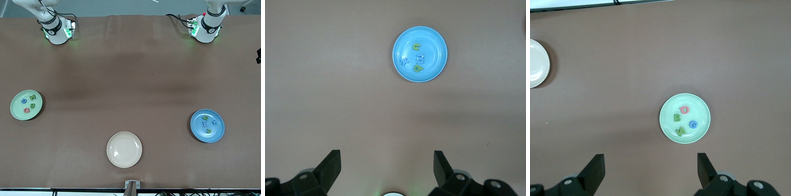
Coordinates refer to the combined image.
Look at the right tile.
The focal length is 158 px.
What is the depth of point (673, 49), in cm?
62.4
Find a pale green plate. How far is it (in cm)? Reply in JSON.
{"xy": [668, 107], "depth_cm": 63.1}
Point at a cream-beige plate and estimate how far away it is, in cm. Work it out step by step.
Location: (536, 63)
Edges: (540, 44), (540, 84)
Span in pixels = 84 − 44 = 40 px
Actual span ≈ 15.6 cm
Depth = focal length × actual span ÷ span in pixels = 158 × 15.6 ÷ 40 = 61.6 cm
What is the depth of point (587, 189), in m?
0.11
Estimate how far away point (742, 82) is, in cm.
62.2
